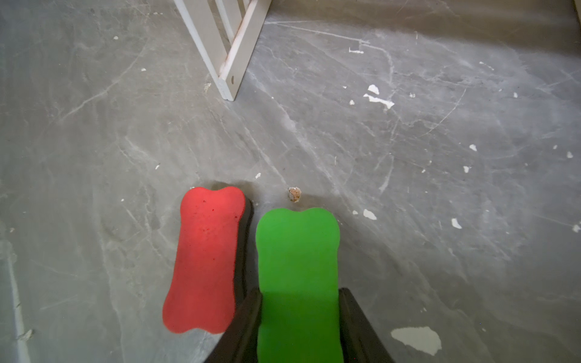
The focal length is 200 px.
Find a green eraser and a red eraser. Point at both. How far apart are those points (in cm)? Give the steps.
Green eraser: at (296, 251), depth ≈ 9.0 cm
Red eraser: at (206, 257), depth ≈ 10.7 cm
Offset across the image ≈ 4.8 cm
Depth offset = 10.7 − 9.0 = 1.7 cm
Total distance = √(offset across the image² + depth offset²) = √(4.8² + 1.7²) = 5.1 cm
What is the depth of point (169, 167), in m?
0.145
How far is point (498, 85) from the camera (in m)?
0.160
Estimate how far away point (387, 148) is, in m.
0.146
